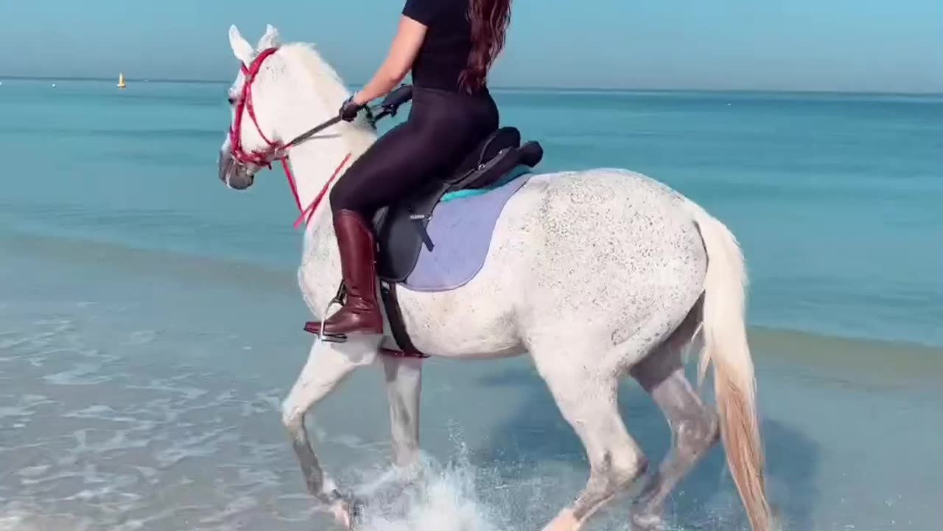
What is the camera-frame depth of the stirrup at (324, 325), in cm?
456.6
